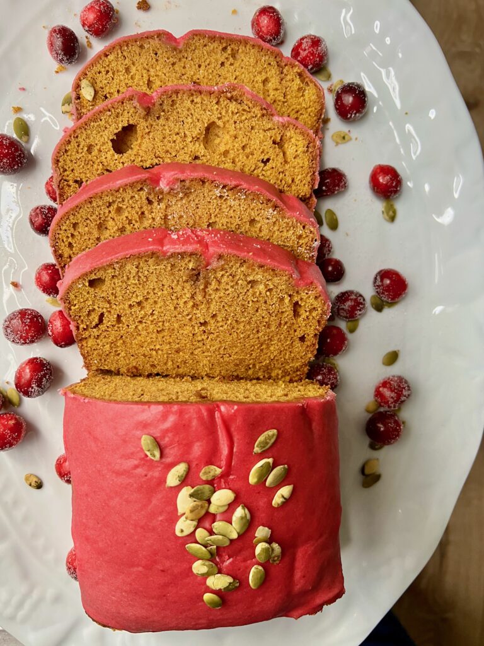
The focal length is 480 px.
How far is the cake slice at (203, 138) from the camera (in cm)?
22.6
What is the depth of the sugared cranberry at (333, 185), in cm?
26.7
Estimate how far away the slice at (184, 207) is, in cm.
22.6
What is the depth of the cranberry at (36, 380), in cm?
24.1
